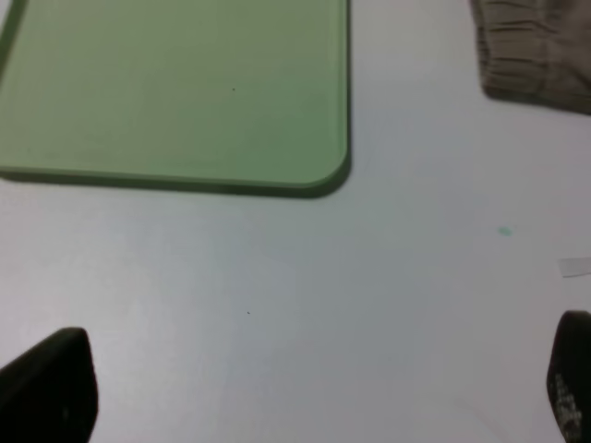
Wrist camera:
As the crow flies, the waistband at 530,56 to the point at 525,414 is 10.3 inches.
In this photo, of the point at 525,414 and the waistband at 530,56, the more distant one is the waistband at 530,56.
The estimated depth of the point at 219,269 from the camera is 14.4 inches.
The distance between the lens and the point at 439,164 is 16.2 inches.
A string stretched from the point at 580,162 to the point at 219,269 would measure 10.9 inches.
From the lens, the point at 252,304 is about 14.0 inches away.
